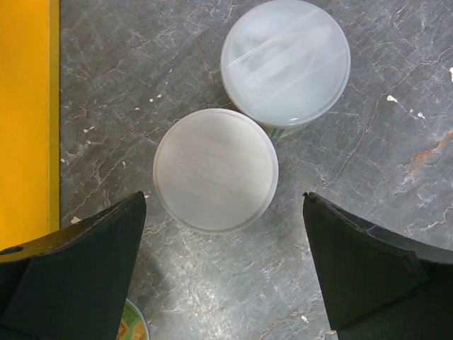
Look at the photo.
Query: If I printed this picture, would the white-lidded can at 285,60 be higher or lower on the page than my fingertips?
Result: higher
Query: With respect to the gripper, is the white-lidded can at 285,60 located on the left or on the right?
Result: right
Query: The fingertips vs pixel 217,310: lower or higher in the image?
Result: higher
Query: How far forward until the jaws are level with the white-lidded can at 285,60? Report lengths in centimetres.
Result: 5.5cm
